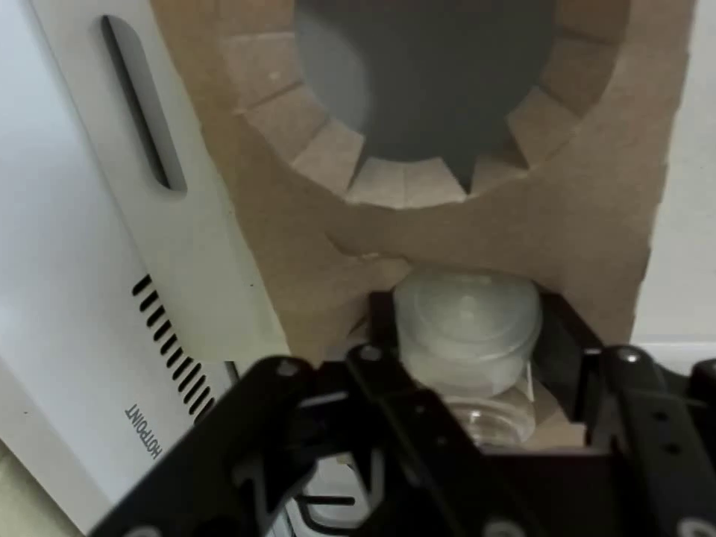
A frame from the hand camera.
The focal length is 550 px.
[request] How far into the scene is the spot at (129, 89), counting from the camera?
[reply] Approx. 8.4 inches
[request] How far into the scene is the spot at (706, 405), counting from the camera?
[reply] Approx. 4.5 inches
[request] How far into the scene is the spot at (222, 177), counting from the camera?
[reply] Approx. 5.4 inches
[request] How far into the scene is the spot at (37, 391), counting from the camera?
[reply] Approx. 9.4 inches
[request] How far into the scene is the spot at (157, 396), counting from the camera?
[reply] Approx. 12.0 inches
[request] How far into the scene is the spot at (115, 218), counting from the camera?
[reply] Approx. 10.0 inches
